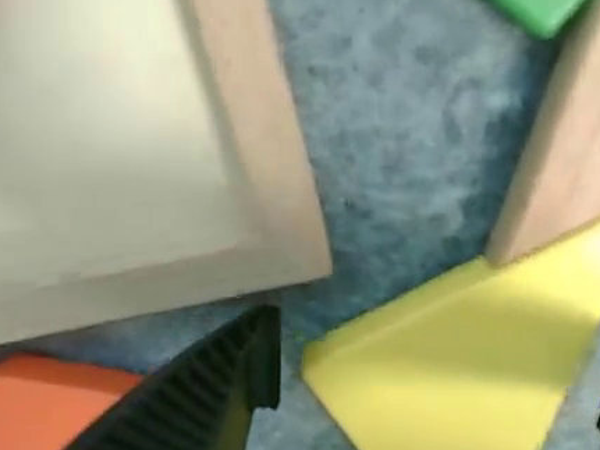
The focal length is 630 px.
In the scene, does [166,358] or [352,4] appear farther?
[166,358]

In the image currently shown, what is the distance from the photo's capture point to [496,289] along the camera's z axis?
0.350 feet

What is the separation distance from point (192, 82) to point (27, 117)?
0.029 metres

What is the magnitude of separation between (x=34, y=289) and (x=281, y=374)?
50 mm

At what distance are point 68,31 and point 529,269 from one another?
8.4 centimetres

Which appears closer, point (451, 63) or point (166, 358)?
point (451, 63)

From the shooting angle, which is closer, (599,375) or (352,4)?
(352,4)

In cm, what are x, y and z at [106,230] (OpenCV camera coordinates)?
(-3.4, 0.1, 11.2)

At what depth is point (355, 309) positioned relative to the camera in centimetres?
12.1

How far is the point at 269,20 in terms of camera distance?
0.095 metres

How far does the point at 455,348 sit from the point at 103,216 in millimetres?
66

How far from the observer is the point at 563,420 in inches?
5.12

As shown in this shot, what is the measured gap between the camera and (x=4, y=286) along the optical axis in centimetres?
11.8

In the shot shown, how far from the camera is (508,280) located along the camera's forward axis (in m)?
0.106

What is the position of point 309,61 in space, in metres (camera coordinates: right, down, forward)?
(0.002, -0.027, 0.102)

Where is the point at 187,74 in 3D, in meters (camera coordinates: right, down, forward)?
(-0.018, -0.024, 0.100)

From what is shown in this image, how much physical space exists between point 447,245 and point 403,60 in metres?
0.035

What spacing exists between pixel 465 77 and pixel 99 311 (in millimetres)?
76

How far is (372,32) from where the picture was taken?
10.0 centimetres

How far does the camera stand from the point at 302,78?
0.340 feet

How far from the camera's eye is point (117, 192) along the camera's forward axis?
108 mm
